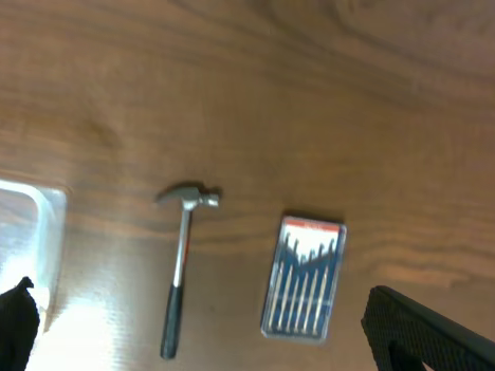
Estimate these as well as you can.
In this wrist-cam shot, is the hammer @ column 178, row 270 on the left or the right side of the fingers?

left

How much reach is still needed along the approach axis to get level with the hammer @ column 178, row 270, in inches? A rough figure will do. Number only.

9

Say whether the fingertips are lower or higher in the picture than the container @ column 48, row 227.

lower

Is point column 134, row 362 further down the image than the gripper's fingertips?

yes

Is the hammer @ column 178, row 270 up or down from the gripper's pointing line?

down

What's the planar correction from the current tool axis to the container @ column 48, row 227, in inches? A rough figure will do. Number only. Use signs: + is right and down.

(-6, 4)

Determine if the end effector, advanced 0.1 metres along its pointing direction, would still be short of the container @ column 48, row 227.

yes

